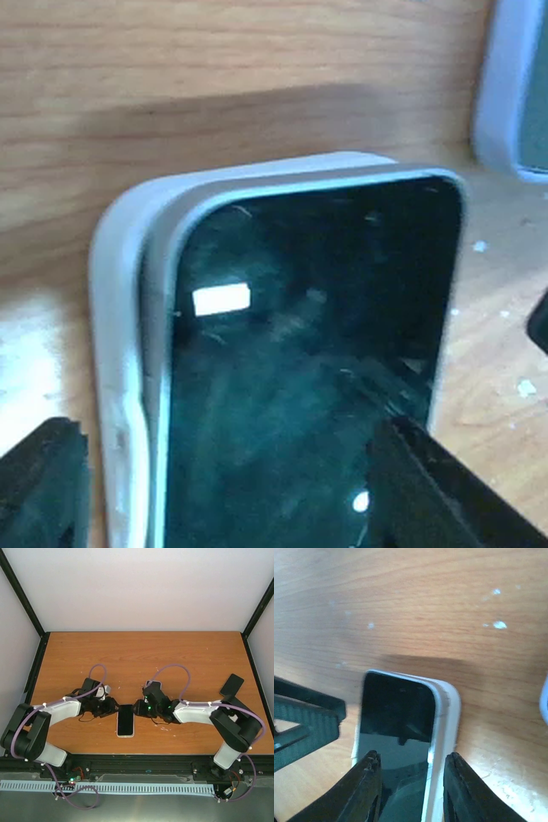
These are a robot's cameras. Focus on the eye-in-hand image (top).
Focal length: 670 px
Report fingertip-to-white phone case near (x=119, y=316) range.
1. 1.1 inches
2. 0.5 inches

1.

